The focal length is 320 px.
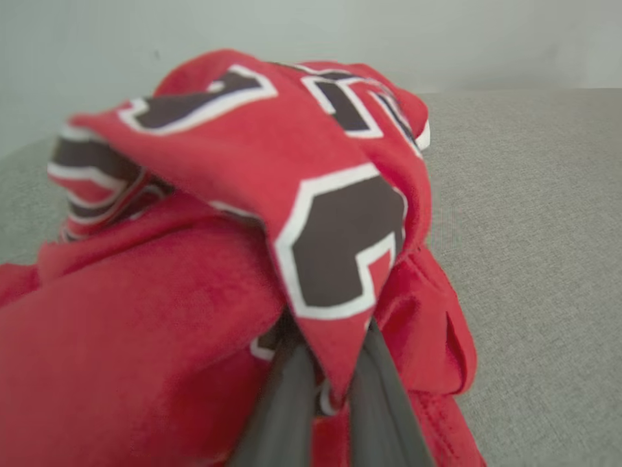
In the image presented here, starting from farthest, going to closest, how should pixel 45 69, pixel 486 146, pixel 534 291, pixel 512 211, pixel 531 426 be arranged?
pixel 45 69 > pixel 486 146 > pixel 512 211 > pixel 534 291 > pixel 531 426

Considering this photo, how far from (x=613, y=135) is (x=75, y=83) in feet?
1.725

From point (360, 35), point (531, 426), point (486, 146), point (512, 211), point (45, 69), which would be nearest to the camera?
point (531, 426)

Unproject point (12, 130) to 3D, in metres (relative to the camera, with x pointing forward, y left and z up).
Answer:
(0.406, 0.364, 0.125)

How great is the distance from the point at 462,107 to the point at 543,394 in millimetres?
182

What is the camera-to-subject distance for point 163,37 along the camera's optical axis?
371 mm

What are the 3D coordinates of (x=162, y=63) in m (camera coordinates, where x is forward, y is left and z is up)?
(0.394, 0.173, 0.198)

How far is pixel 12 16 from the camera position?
0.315 meters

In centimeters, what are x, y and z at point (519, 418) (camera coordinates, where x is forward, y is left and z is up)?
(10.5, -7.8, -6.9)

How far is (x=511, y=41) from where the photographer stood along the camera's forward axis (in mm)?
483

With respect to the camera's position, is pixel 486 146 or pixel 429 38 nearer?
pixel 486 146

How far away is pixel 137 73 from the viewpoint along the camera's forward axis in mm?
395

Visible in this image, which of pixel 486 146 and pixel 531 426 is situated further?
pixel 486 146

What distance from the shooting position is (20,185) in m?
0.183

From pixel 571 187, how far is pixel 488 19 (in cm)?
40.2

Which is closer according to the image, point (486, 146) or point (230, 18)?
point (486, 146)

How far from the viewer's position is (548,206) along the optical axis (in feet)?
0.530

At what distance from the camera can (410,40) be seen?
0.448 metres

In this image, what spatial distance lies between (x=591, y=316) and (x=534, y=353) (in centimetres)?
3.7

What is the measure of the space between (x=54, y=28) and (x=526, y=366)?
18.94 inches

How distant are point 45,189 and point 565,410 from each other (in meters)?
0.272

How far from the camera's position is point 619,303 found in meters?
0.131

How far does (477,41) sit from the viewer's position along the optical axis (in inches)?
18.56
